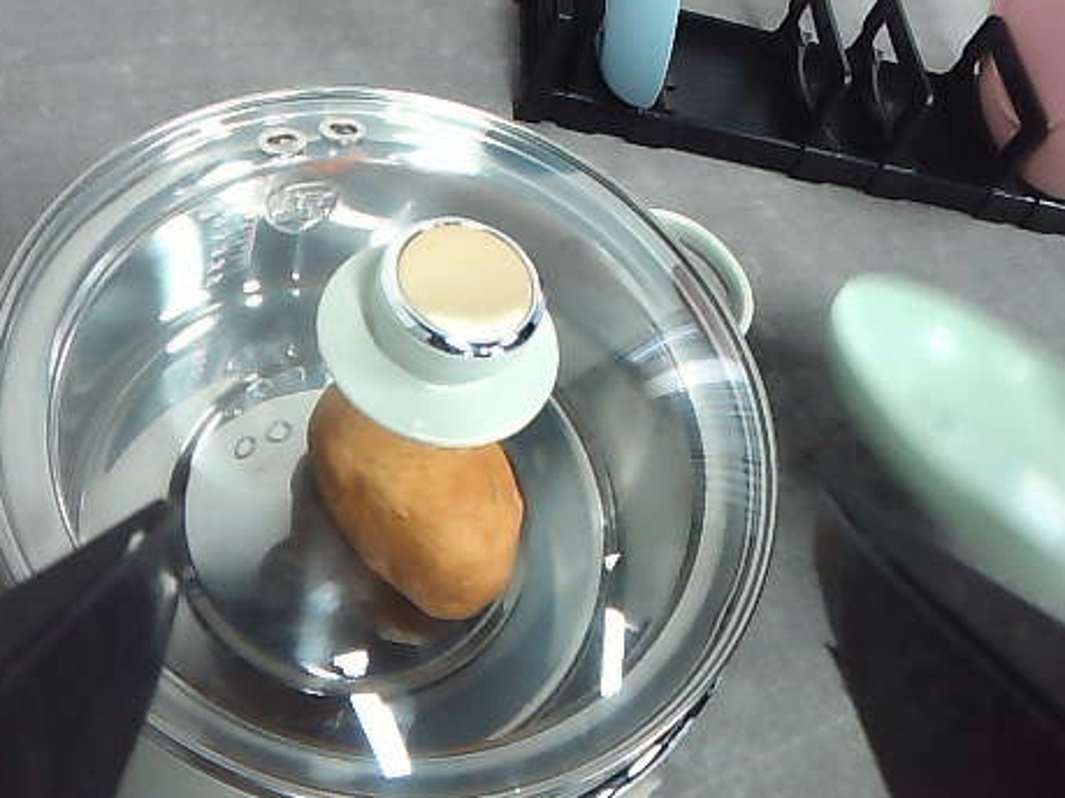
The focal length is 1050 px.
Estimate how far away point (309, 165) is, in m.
0.376
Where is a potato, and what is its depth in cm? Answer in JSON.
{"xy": [430, 513], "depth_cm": 34.6}
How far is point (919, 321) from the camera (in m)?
0.502
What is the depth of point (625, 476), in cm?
41.9
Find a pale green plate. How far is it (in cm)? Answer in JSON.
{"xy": [1049, 490], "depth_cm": 45.4}
